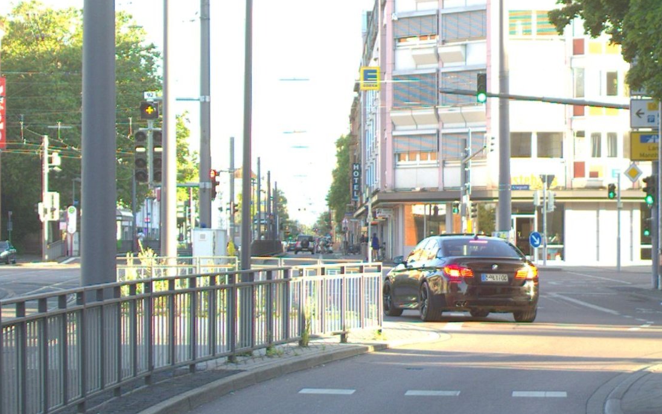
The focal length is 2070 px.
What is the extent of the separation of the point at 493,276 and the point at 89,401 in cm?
1824

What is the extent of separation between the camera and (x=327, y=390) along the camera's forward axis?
19.8 metres

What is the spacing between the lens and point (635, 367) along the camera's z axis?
75.8 feet

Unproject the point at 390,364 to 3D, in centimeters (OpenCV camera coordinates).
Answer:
(66, 176, 2320)

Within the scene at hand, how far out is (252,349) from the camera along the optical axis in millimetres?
21642

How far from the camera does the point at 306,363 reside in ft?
71.7

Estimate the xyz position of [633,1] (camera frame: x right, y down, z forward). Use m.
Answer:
(6.82, -4.61, 46.63)

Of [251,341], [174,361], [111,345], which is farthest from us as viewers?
[251,341]

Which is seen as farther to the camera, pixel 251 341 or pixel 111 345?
pixel 251 341

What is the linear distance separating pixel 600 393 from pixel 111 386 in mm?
5470

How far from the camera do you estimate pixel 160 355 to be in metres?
18.4

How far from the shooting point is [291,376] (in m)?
21.2

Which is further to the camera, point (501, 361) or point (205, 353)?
point (501, 361)

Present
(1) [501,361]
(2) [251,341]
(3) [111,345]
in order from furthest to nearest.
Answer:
1. (1) [501,361]
2. (2) [251,341]
3. (3) [111,345]

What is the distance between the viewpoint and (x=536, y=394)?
63.9ft

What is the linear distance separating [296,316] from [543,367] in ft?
9.26

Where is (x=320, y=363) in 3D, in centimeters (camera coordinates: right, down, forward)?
(-11, 168, 2223)

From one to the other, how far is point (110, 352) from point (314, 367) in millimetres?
6040

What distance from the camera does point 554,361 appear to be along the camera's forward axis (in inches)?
941

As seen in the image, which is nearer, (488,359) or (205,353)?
(205,353)

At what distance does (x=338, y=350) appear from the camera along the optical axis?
2359cm

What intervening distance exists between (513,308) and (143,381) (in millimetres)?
16825

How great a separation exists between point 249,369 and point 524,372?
3249 mm
